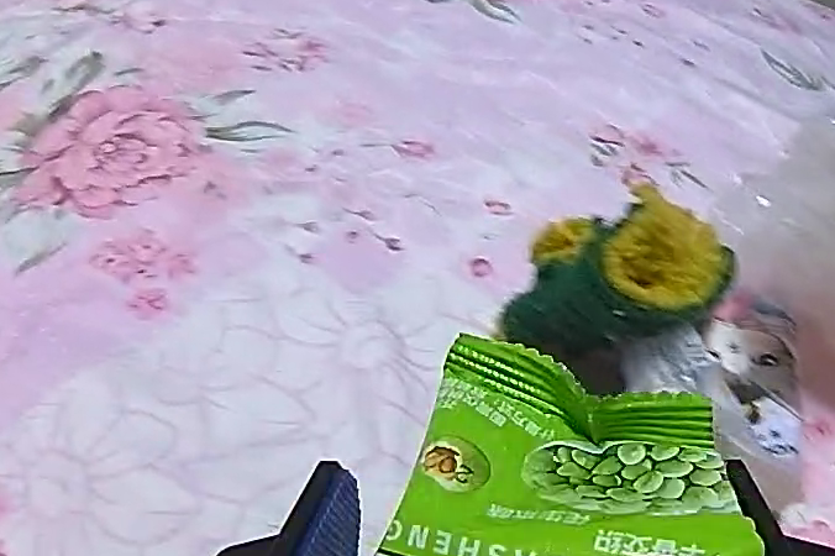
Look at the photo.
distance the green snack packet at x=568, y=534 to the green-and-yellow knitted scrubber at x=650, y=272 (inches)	3.7
